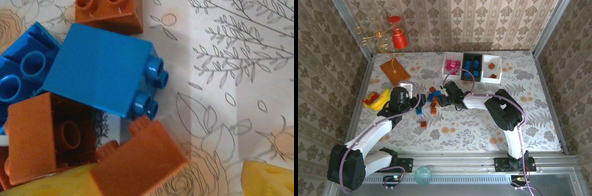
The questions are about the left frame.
<question>What's the minimum gripper opening that fits around the blue brick at <99, 70>, in m?</question>
<answer>It's about 0.032 m across.</answer>
<question>longest dimension the blue brick at <99, 70>
In m, please.</question>
<answer>Best guess, 0.049 m.</answer>
<question>Camera-to-orange brick at <139, 165> range, in m?</question>
<answer>Roughly 0.073 m from the viewpoint.</answer>
